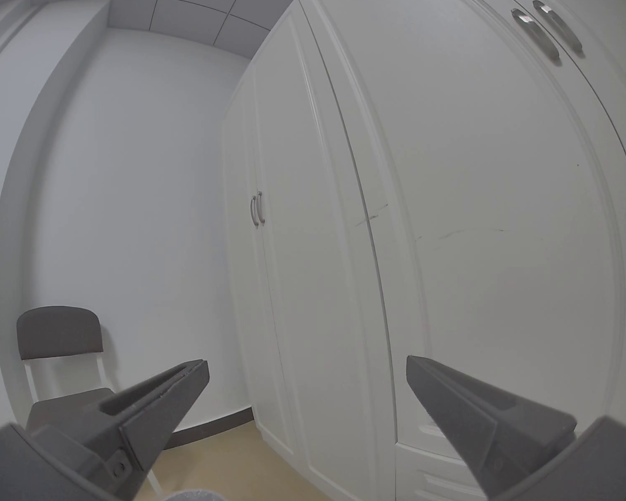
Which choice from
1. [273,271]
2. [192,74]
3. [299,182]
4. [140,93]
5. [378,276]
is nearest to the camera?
[378,276]

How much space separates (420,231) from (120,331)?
4.041ft

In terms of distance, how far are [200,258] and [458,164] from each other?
118.3 centimetres

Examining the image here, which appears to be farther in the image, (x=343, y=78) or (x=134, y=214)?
(x=134, y=214)

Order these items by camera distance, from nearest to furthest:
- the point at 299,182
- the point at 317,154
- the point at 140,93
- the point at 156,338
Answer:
the point at 317,154 < the point at 299,182 < the point at 156,338 < the point at 140,93

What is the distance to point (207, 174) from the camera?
1205mm

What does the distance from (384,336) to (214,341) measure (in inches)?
40.04

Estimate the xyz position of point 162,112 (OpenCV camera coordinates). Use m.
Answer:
(-0.957, -0.898, 1.059)

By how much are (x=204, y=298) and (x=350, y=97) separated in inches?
43.47

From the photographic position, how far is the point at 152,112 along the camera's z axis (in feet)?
3.32

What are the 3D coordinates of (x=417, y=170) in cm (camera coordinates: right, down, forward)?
(16.0, -12.2, 30.1)

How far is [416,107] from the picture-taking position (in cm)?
28.7

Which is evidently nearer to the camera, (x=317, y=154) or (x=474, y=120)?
(x=474, y=120)

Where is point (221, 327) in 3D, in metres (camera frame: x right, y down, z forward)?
(-0.501, 0.425, 1.089)

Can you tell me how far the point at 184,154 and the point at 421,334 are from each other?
4.754 feet

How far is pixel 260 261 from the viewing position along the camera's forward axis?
0.72 m

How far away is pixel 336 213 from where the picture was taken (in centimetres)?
43.8

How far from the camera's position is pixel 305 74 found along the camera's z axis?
1.621 feet

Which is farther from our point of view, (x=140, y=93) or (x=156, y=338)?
(x=140, y=93)

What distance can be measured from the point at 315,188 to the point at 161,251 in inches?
36.80

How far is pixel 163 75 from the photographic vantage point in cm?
107.2

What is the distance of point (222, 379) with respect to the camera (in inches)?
40.17

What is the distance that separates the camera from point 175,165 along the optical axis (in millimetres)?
1081
